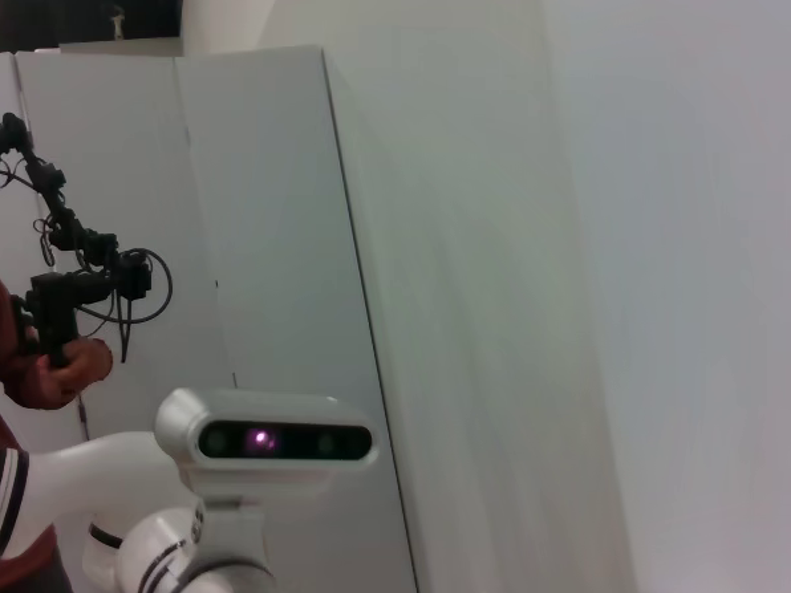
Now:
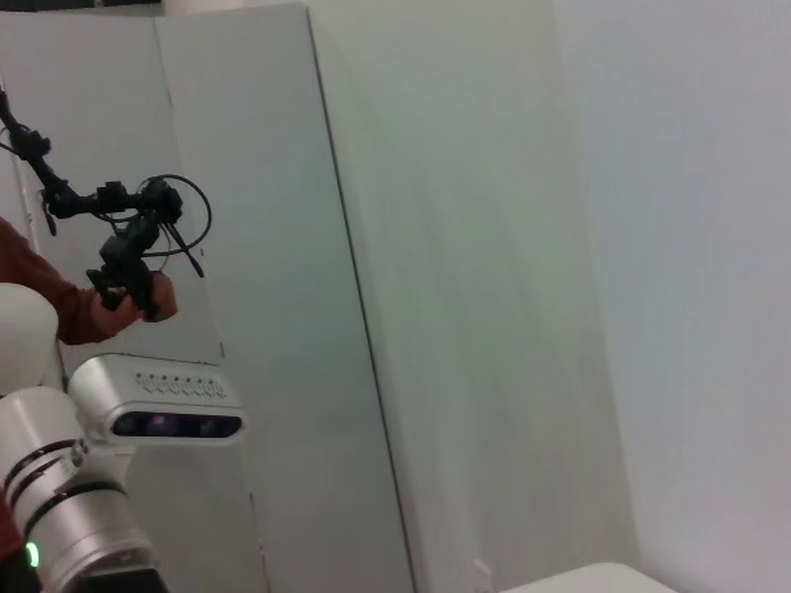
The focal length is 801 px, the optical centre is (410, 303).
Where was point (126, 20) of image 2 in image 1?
[148, 61]
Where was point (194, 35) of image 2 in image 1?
[212, 75]
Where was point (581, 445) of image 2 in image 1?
[583, 481]
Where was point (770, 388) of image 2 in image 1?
[754, 434]
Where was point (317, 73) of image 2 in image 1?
[331, 112]
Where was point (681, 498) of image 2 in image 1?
[674, 537]
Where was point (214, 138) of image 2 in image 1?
[230, 174]
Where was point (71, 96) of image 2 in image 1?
[92, 133]
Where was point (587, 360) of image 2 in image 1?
[588, 398]
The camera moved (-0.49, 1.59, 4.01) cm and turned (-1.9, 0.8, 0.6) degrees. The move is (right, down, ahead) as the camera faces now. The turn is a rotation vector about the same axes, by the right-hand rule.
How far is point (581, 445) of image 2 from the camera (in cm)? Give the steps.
Match in image 1: (583, 481)
Lens distortion: small
With the camera's turn undone = (583, 481) rotated by (1.9, -0.8, -0.6) degrees = (572, 451)
Parallax in x = 572 - 581 = -9 px, too small to triangulate
Depth by eye ~ 113.5 cm
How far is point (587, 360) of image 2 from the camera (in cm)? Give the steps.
Match in image 1: (588, 398)
Lens distortion: small
With the camera's turn undone = (588, 398) rotated by (1.9, -0.8, -0.6) degrees = (577, 369)
Parallax in x = 577 - 587 = -10 px
Pixels from centre = 577 - 410 = 167 px
Depth = (focal length * move right - pixels from centre * move ahead) / parallax = (801 * (-0.49) - 167 * 4.01) / (-10) = (-392.49 - 669.67) / (-10) = -1062.16 / (-10) = 106.2 cm
